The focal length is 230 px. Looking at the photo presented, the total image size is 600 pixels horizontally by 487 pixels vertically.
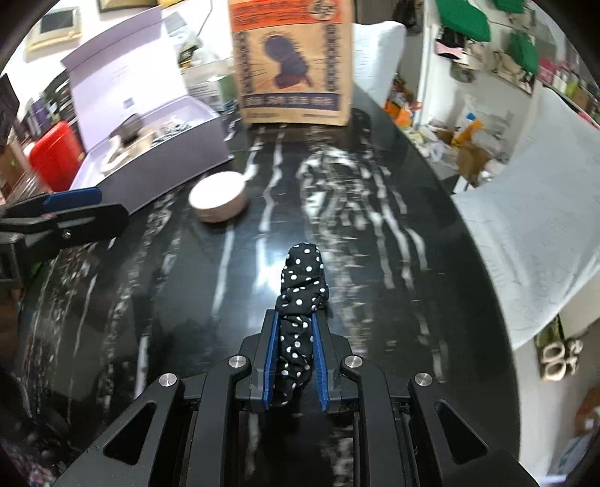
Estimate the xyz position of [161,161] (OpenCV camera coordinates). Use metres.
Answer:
(-0.143, -0.101, 0.202)

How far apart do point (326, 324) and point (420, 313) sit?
0.072m

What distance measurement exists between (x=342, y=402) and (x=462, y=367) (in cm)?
10.3

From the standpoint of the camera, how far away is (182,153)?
0.210 m

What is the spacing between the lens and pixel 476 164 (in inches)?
43.71

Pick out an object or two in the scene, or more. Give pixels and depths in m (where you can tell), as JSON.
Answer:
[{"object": "red can", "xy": [56, 153]}, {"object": "shiny black marble table", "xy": [374, 263], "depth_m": 0.156}]

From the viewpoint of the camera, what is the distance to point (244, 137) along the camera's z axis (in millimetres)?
283

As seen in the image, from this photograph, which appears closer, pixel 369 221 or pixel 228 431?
pixel 228 431

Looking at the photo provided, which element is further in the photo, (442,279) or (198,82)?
(198,82)

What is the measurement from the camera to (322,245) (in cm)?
16.8

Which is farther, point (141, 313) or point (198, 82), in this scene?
point (198, 82)

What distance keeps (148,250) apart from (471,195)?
769 millimetres

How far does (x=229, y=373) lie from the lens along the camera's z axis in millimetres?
70

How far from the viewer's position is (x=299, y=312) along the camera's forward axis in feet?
0.370

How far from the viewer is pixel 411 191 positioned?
0.642 feet

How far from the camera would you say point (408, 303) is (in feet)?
0.446

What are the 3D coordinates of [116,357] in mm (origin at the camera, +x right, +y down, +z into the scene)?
(-138, 78, 125)

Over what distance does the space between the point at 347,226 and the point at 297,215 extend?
0.135 ft
